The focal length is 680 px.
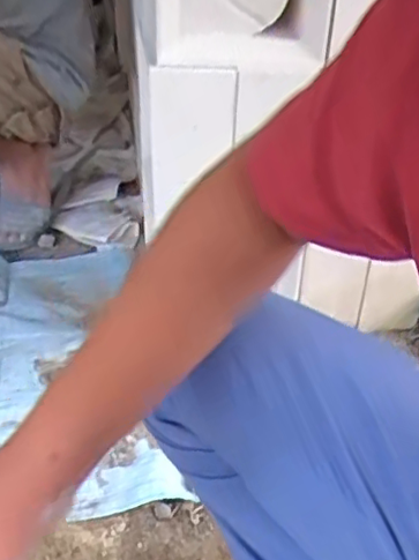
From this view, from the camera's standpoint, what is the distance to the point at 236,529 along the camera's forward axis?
21.95 inches

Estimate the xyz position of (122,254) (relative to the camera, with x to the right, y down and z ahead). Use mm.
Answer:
(-159, -41, 1314)

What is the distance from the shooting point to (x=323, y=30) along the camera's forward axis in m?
0.888

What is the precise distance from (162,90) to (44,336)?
42.7cm

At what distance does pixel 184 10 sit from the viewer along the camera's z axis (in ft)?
2.914

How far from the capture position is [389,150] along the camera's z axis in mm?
281

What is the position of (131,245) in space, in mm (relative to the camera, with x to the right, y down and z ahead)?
(-146, -59, 1334)

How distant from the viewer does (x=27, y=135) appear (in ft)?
4.276

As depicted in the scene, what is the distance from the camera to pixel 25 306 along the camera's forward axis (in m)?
1.148

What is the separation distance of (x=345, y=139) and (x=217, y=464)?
0.308 metres

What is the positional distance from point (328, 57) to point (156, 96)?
0.220m

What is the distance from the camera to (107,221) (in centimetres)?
138.1

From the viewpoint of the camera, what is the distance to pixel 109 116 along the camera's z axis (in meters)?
2.077

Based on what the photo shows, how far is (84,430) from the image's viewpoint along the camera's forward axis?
1.278 ft

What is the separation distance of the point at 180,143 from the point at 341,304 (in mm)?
357

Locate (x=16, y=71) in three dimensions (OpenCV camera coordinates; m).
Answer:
(-0.306, -0.325, 1.201)

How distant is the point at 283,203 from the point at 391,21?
14.1cm

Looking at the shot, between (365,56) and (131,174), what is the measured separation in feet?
4.375
